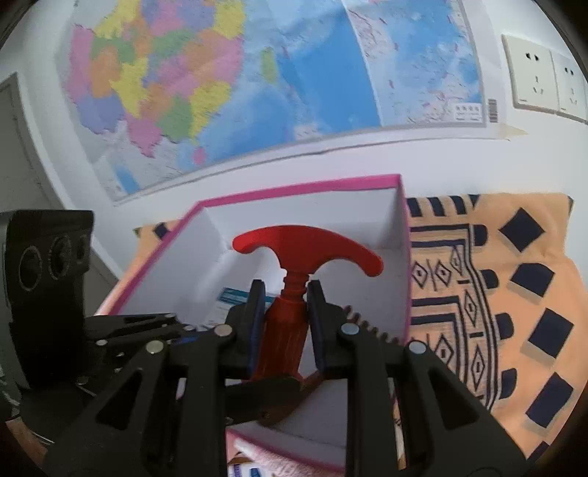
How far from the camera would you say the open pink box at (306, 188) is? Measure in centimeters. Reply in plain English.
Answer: Roughly 25 centimetres from the viewpoint.
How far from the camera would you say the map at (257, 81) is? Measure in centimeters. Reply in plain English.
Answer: Roughly 23 centimetres from the viewpoint.
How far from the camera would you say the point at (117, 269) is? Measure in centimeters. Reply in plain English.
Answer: Roughly 116 centimetres from the viewpoint.
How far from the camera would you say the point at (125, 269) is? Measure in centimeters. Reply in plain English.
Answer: Roughly 110 centimetres from the viewpoint.
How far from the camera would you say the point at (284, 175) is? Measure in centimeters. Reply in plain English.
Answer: Roughly 31 centimetres from the viewpoint.
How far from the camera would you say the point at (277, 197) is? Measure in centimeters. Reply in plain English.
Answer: Roughly 28 centimetres from the viewpoint.
